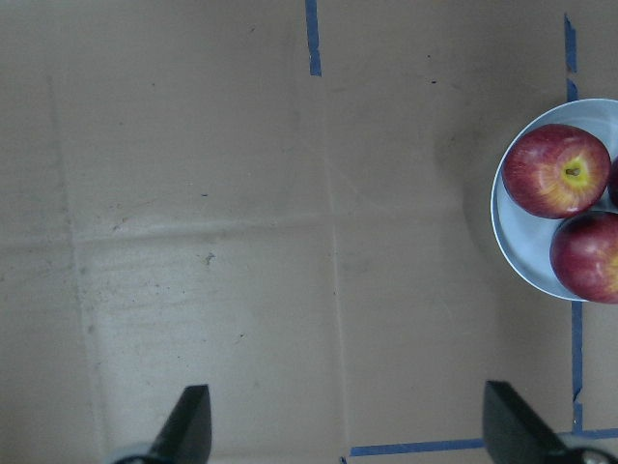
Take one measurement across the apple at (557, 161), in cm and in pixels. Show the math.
Actual size ~ 7.4 cm
Edge pixels: (544, 216), (567, 125)
Size in pixels = sqrt((567 - 544)**2 + (216 - 125)**2) = 94 px
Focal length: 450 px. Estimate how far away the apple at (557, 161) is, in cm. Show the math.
Depth = focal length * actual size / size in pixels = 450 * 7.4 / 94 = 35.4 cm
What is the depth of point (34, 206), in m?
0.429
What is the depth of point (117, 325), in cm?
43.8
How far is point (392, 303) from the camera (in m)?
0.434
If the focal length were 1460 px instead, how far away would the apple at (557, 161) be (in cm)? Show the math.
Depth = focal length * actual size / size in pixels = 1460 * 7.4 / 94 = 114.9 cm
